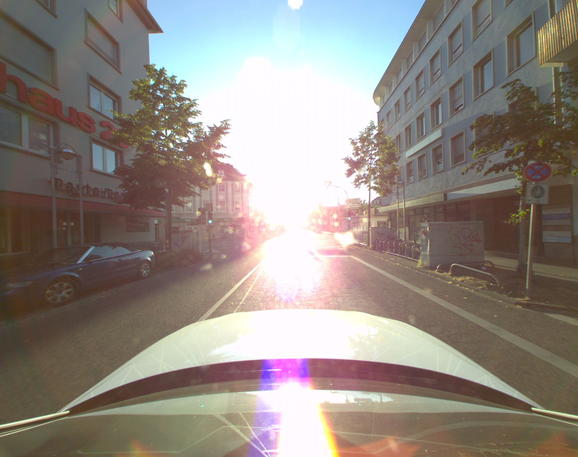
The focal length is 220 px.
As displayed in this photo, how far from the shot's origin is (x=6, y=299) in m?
4.30

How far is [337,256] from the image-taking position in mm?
11740

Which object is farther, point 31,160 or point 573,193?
point 31,160

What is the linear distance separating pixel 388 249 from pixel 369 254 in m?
2.23

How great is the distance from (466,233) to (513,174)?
4634mm

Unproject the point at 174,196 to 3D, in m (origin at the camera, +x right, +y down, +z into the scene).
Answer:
(-6.57, -1.68, 12.02)

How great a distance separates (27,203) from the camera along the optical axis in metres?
6.82

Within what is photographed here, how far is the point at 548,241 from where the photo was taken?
8405mm

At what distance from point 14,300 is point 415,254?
41.1 feet

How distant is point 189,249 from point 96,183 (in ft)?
18.5

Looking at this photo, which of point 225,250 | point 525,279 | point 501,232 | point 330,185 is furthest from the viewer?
point 330,185

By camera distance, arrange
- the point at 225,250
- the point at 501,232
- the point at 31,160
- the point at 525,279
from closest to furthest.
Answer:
1. the point at 525,279
2. the point at 31,160
3. the point at 501,232
4. the point at 225,250

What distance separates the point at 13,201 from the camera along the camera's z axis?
21.8 feet

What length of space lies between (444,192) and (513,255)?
5.73m

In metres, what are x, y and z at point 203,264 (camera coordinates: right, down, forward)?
(-4.32, 1.77, 10.48)

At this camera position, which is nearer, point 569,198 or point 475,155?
point 475,155

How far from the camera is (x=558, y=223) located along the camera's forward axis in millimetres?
8045

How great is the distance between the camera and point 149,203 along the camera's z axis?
10.8 meters

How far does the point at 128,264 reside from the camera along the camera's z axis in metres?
6.97

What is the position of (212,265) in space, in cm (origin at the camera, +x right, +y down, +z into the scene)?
(-368, 172, 990)

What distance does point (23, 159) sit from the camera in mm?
8042

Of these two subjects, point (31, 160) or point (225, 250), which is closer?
point (31, 160)

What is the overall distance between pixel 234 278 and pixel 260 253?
6.81 metres
